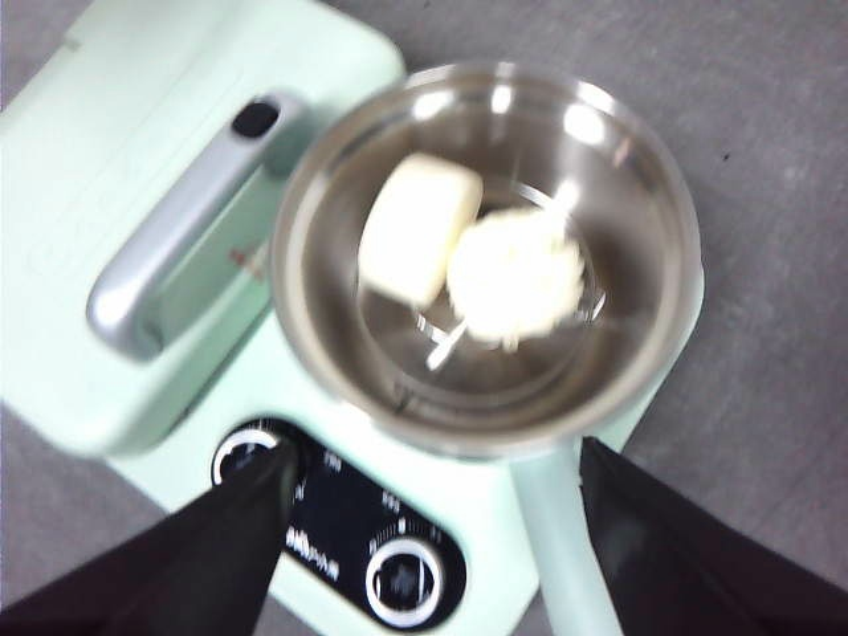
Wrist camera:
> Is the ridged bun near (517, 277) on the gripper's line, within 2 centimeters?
Nope.
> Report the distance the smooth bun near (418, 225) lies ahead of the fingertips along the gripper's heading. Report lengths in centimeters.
12.8 centimeters.
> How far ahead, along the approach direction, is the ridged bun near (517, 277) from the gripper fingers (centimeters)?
11.2 centimeters.
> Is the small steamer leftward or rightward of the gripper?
Right.
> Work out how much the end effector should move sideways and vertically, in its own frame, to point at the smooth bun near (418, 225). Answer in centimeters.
0.7 centimeters to the left and 2.0 centimeters up.
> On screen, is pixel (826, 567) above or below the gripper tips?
Below.
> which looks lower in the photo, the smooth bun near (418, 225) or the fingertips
The fingertips.
